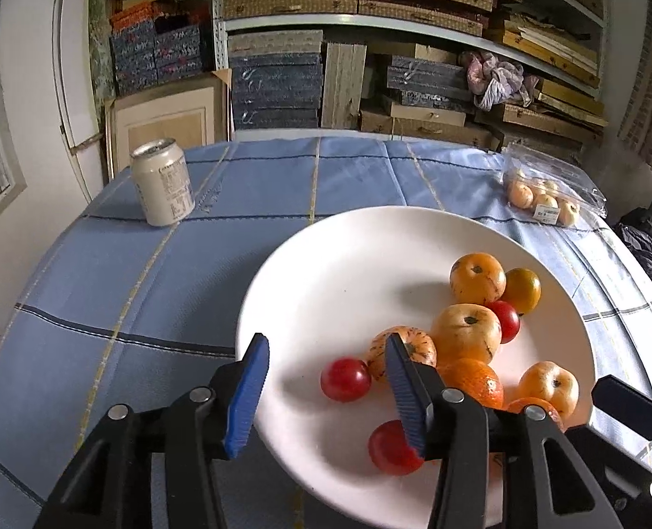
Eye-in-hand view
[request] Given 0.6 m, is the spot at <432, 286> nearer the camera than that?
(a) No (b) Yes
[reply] b
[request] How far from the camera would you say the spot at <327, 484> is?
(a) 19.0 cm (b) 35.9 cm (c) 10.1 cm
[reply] c
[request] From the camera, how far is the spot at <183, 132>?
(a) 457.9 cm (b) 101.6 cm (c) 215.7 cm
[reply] b
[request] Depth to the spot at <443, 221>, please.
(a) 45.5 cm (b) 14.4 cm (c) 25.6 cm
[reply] c
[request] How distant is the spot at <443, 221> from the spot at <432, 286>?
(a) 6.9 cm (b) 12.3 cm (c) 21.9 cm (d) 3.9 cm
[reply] a
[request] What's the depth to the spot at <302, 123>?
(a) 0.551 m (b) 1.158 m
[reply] b
